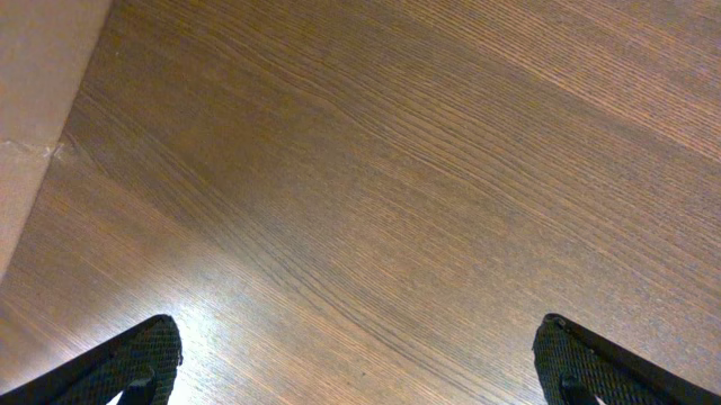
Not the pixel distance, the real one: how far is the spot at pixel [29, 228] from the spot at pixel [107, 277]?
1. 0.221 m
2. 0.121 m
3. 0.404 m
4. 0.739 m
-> 2
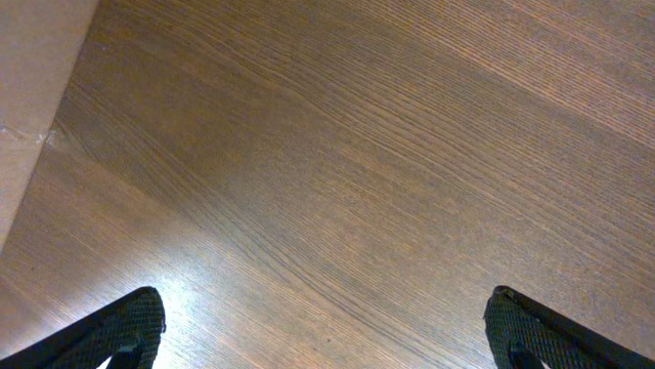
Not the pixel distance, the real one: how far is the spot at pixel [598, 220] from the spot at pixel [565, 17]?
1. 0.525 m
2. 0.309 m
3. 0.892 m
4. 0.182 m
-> 4
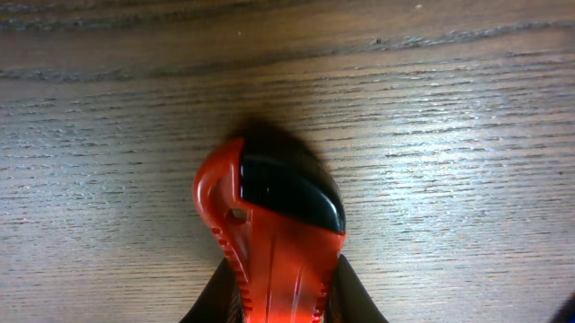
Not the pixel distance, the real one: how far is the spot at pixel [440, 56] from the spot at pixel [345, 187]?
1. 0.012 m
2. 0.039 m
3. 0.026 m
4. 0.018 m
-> 2
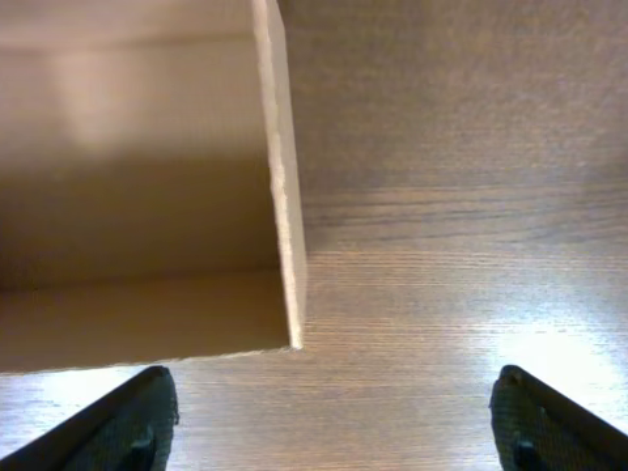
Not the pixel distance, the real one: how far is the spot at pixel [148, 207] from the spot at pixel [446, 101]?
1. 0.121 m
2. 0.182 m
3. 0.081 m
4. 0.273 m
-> 2
